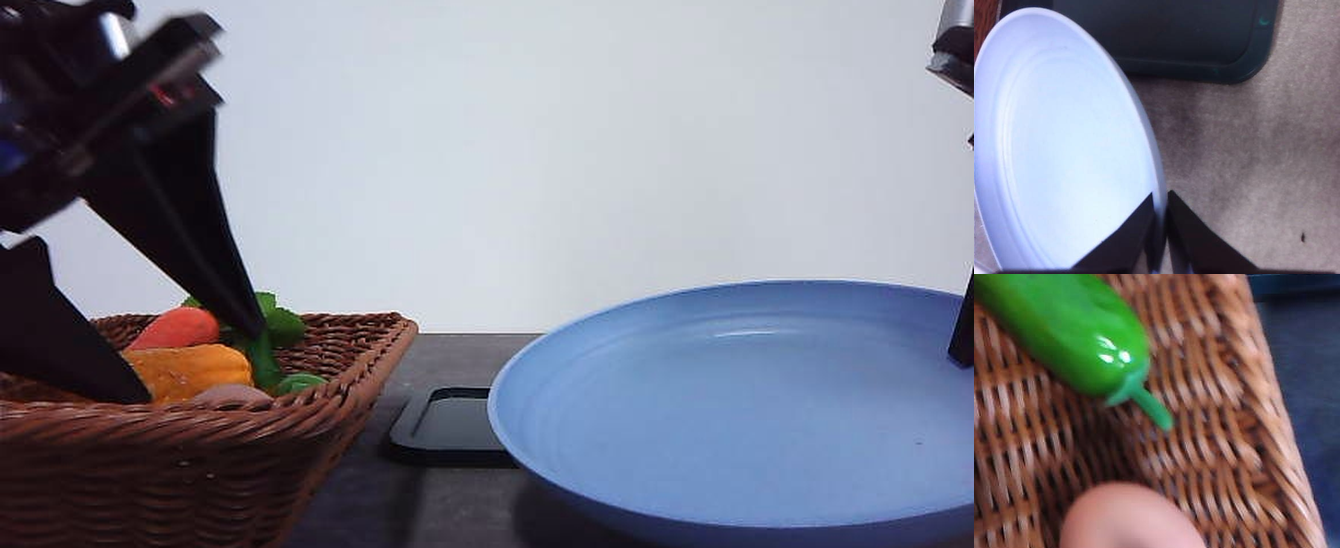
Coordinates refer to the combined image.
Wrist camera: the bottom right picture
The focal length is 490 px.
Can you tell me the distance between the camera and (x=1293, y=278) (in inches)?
10.38

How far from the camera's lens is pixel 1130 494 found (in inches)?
6.00

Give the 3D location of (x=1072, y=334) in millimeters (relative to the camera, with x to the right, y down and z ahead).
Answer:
(-25, -22, 148)

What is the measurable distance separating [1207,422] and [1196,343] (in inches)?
1.03

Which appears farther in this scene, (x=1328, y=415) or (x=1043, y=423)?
(x=1328, y=415)

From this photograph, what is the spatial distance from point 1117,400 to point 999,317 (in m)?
0.045

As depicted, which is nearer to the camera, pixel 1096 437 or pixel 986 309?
pixel 986 309

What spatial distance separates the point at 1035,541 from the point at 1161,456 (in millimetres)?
52

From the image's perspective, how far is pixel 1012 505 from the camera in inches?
6.41

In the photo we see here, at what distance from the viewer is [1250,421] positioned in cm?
16.0

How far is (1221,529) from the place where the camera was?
0.559ft

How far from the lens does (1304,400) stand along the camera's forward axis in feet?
0.845

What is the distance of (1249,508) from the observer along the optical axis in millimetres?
164

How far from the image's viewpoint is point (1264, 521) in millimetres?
163

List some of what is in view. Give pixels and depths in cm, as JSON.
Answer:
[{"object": "green pepper", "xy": [1056, 298], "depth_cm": 14.8}, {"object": "wicker basket", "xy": [1241, 407], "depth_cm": 16.1}]

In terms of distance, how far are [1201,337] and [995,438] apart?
0.075 metres

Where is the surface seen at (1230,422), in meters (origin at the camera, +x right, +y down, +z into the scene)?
(0.024, 0.004, 0.162)

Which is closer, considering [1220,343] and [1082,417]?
[1220,343]
